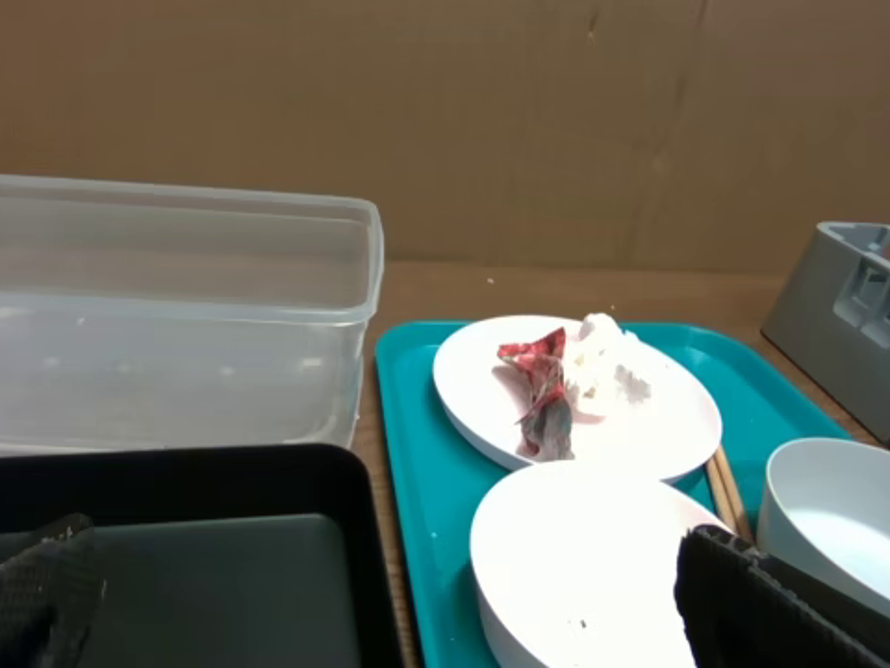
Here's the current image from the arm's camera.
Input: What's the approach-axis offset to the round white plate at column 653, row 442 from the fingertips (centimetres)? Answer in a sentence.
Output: Along the gripper's pointing direction, the round white plate at column 653, row 442 lies ahead of the fingertips by 24.5 cm.
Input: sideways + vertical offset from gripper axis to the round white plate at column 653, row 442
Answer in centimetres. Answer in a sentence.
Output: The gripper should go 16.6 cm to the right and 15.8 cm down.
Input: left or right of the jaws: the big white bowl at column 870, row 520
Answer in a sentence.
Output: To reach the big white bowl at column 870, row 520, the hand has to go right.
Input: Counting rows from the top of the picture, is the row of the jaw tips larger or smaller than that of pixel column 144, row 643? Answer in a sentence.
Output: The row number is smaller for the jaw tips.
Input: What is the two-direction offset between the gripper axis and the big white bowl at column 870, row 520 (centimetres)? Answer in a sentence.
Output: It's 26.0 cm to the right and 16.1 cm down in the gripper's frame.
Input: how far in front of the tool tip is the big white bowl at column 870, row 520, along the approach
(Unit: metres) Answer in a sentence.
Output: Along where the gripper points, the separation between its tips and the big white bowl at column 870, row 520 is 0.177 m.
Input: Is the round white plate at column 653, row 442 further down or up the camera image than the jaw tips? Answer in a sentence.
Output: In the camera image, the round white plate at column 653, row 442 appears further up.
